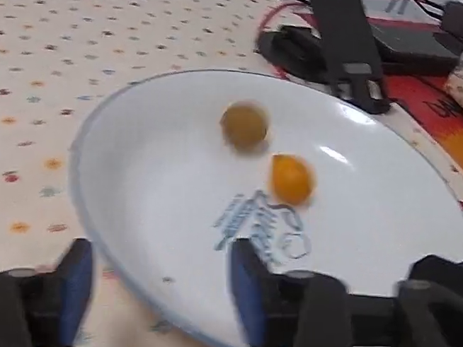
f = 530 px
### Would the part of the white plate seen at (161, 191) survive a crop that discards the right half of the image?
yes

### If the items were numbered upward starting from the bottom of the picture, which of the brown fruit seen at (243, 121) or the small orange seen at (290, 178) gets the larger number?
the brown fruit

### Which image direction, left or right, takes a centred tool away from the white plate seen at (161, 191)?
right

